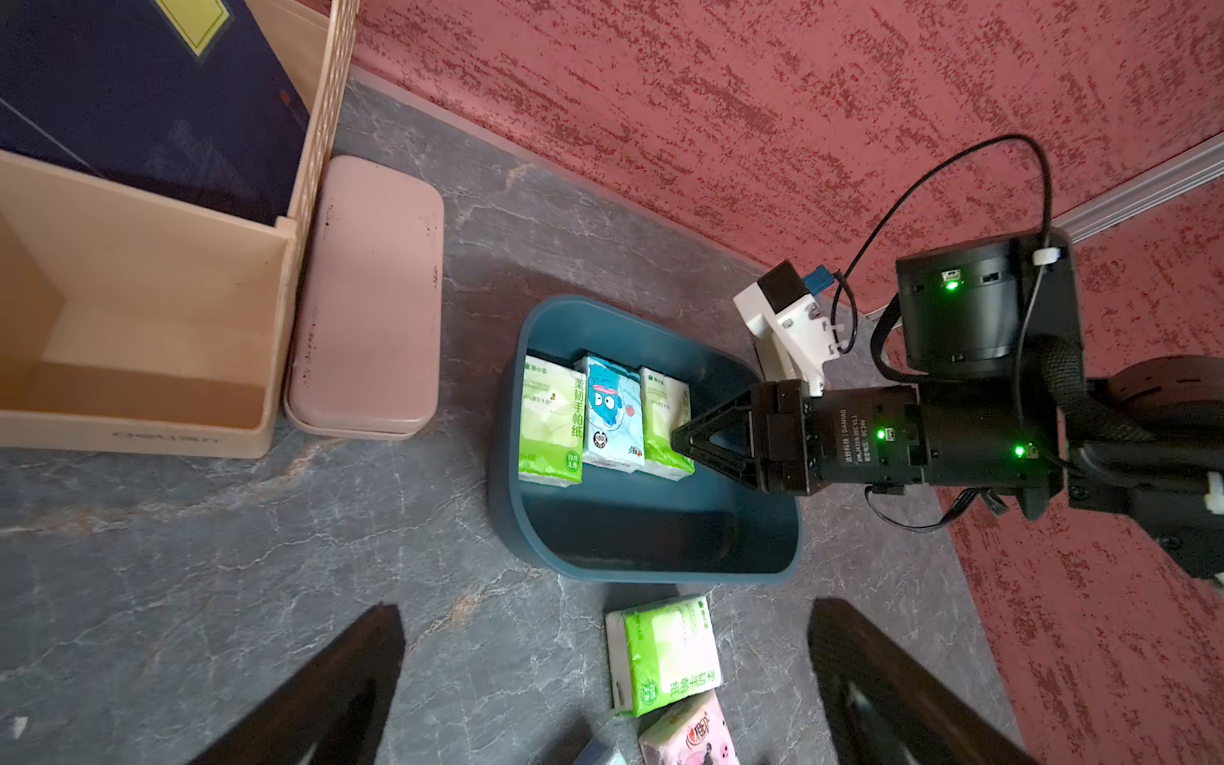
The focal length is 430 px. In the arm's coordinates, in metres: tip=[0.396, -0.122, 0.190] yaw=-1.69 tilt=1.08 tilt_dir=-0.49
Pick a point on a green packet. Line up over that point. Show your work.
Green packet: at (660, 635)
Spot straight below the gripper: (415, 626)
Gap right in the image ≈ 0.144 m
Gap up in the image ≈ -0.005 m
Image right, in the arm's axes = (cos(yaw), sin(yaw)) = (cos(-1.69), sin(-1.69)) = (-0.119, -0.993)
Image up, in the arm's axes = (-sin(yaw), cos(yaw)) = (0.993, -0.119)
Move = gap right * image right + gap up * image up = 0.144 * (-0.119, -0.993) + (-0.005) * (0.993, -0.119) = (-0.022, -0.142) m
Goal = tip + move = (0.396, -0.122) + (-0.022, -0.142) = (0.374, -0.264) m
Length of the move = sqrt((-0.022)^2 + (-0.142)^2) = 0.144 m
Lined up before the move (within 0.02 m)? 0.144 >= 0.02, so no
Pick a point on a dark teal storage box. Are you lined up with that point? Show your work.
Dark teal storage box: at (639, 527)
Spot straight below the gripper: (415, 626)
Gap right in the image ≈ 0.147 m
Gap up in the image ≈ 0.061 m
Image right, in the arm's axes = (cos(yaw), sin(yaw)) = (cos(-1.69), sin(-1.69)) = (-0.119, -0.993)
Image up, in the arm's axes = (-sin(yaw), cos(yaw)) = (0.993, -0.119)
Move = gap right * image right + gap up * image up = 0.147 * (-0.119, -0.993) + 0.061 * (0.993, -0.119) = (0.043, -0.153) m
Goal = tip + move = (0.396, -0.122) + (0.043, -0.153) = (0.439, -0.275) m
Length of the move = sqrt(0.043^2 + (-0.153)^2) = 0.159 m
Lined up (within 0.02 m)? 0.159 >= 0.02, so no
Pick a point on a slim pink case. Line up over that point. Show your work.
Slim pink case: at (367, 341)
Spot straight below the gripper: (415, 626)
Gap right in the image ≈ -0.058 m
Gap up in the image ≈ 0.128 m
Image right, in the arm's axes = (cos(yaw), sin(yaw)) = (cos(-1.69), sin(-1.69)) = (-0.119, -0.993)
Image up, in the arm's axes = (-sin(yaw), cos(yaw)) = (0.993, -0.119)
Move = gap right * image right + gap up * image up = -0.058 * (-0.119, -0.993) + 0.128 * (0.993, -0.119) = (0.134, 0.042) m
Goal = tip + move = (0.396, -0.122) + (0.134, 0.042) = (0.530, -0.080) m
Length of the move = sqrt(0.134^2 + 0.042^2) = 0.140 m
Lined up before the move (within 0.02 m)? 0.140 >= 0.02, so no
